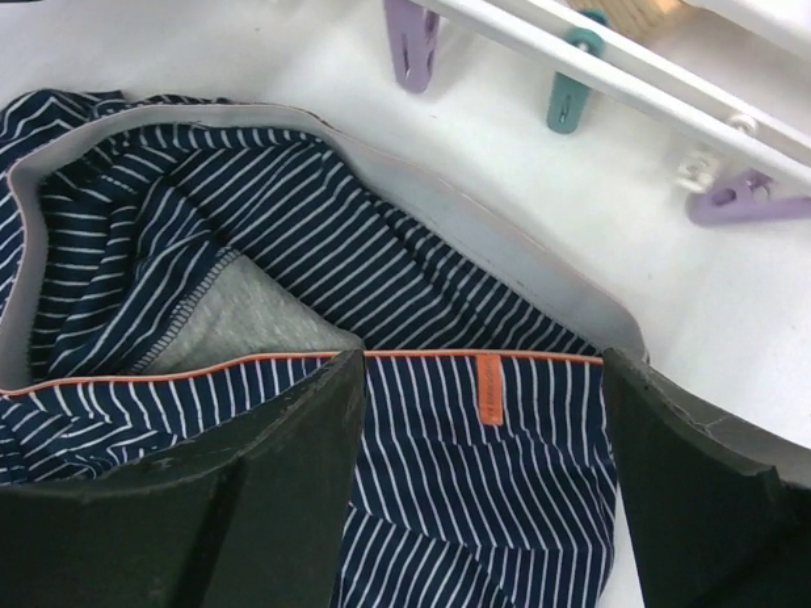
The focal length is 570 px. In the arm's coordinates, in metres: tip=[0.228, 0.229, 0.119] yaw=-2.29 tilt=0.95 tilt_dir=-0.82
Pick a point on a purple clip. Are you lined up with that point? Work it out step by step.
Purple clip: pixel (411, 22)
Spot straight below the gripper: (454, 347)
Offset right in the image ≈ -0.018 m
Offset up in the image ≈ 0.127 m
Image right, in the arm's axes = (cos(yaw), sin(yaw)) = (cos(-2.29), sin(-2.29)) = (-0.659, -0.752)
Image up, in the arm's axes = (-sin(yaw), cos(yaw)) = (0.752, -0.659)
Move = offset right * image right + offset up * image up = -0.018 * (-0.659, -0.752) + 0.127 * (0.752, -0.659) = (0.107, -0.070) m
New position = tip + move = (0.228, 0.229) + (0.107, -0.070) = (0.335, 0.159) m
Length of the move = sqrt(0.107^2 + (-0.070)^2) = 0.128 m
Lined up (within 0.02 m)? 0.128 >= 0.02, so no
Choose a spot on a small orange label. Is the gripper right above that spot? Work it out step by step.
Small orange label: pixel (488, 364)
Spot straight below the gripper: (454, 347)
Offset right in the image ≈ 0.014 m
Offset up in the image ≈ -0.007 m
Image right, in the arm's axes = (cos(yaw), sin(yaw)) = (cos(-2.29), sin(-2.29)) = (-0.659, -0.752)
Image up, in the arm's axes = (-sin(yaw), cos(yaw)) = (0.752, -0.659)
Move = offset right * image right + offset up * image up = 0.014 * (-0.659, -0.752) + (-0.007) * (0.752, -0.659) = (-0.014, -0.006) m
New position = tip + move = (0.228, 0.229) + (-0.014, -0.006) = (0.214, 0.223) m
Length of the move = sqrt((-0.014)^2 + (-0.006)^2) = 0.015 m
Lined up (within 0.02 m)? 0.015 < 0.02, so yes
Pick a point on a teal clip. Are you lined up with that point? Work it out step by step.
Teal clip: pixel (562, 99)
Spot straight below the gripper: (454, 347)
Offset right in the image ≈ 0.045 m
Offset up in the image ≈ 0.105 m
Image right, in the arm's axes = (cos(yaw), sin(yaw)) = (cos(-2.29), sin(-2.29)) = (-0.659, -0.752)
Image up, in the arm's axes = (-sin(yaw), cos(yaw)) = (0.752, -0.659)
Move = offset right * image right + offset up * image up = 0.045 * (-0.659, -0.752) + 0.105 * (0.752, -0.659) = (0.049, -0.103) m
New position = tip + move = (0.228, 0.229) + (0.049, -0.103) = (0.277, 0.126) m
Length of the move = sqrt(0.049^2 + (-0.103)^2) = 0.114 m
Lined up (within 0.02 m)? 0.114 >= 0.02, so no
